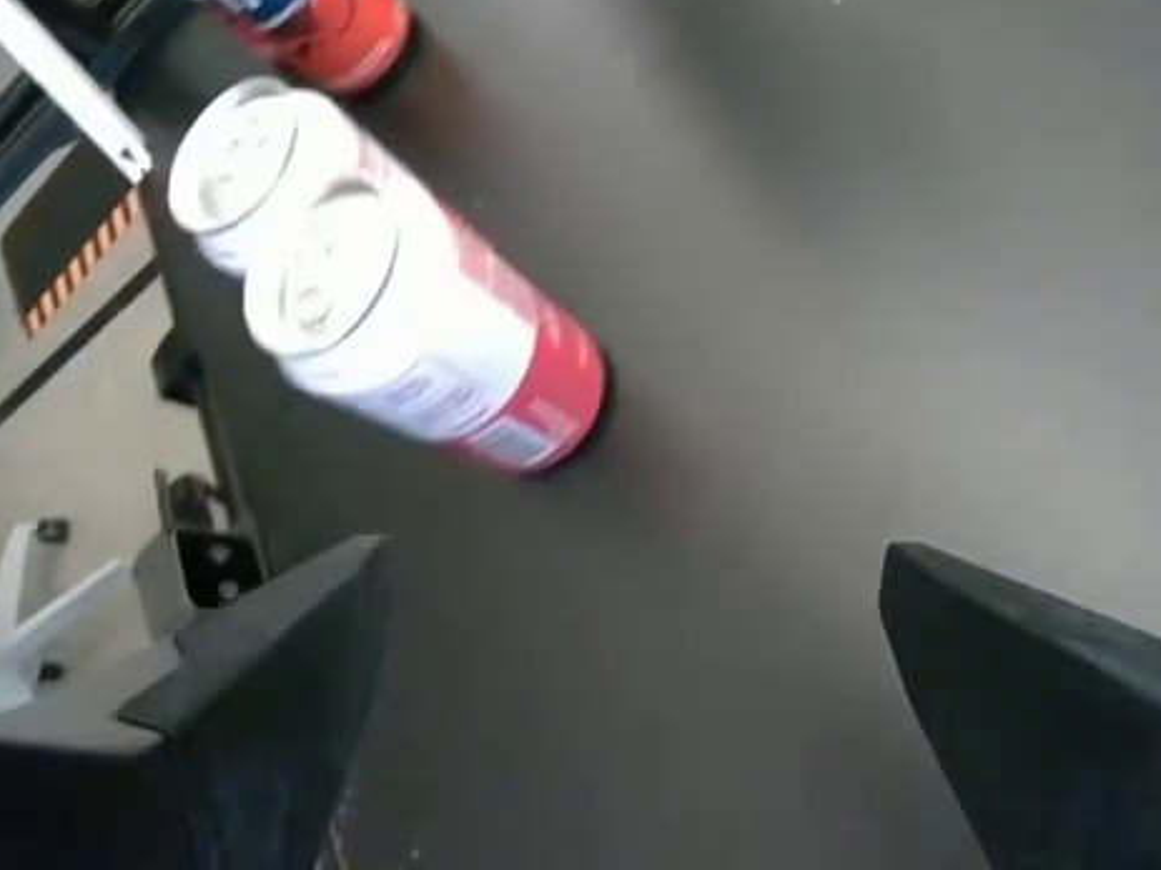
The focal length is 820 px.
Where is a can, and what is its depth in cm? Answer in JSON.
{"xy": [404, 329], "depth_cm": 21.9}
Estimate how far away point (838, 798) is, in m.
0.236
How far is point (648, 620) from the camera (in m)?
0.279
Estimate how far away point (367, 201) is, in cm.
22.6
